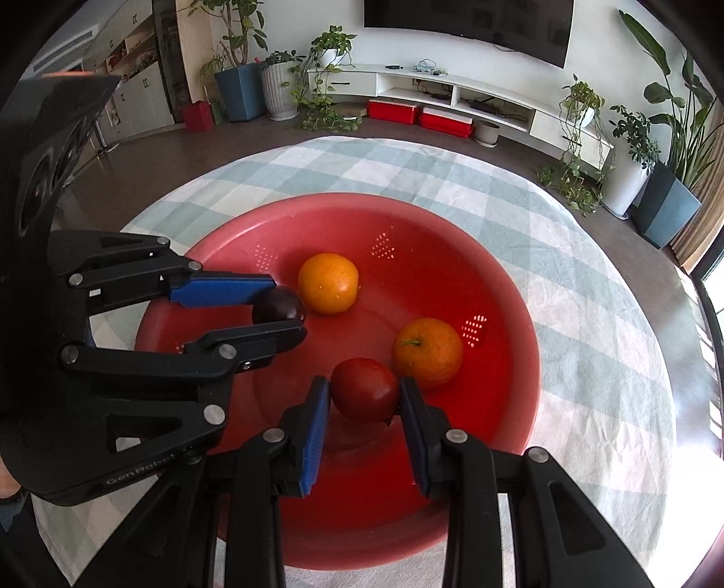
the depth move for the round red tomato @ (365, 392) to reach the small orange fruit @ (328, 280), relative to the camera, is farther
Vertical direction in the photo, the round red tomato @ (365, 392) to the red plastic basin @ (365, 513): down.
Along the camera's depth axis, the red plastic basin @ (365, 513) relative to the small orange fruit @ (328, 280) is closer.
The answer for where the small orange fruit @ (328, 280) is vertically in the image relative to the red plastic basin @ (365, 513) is up.
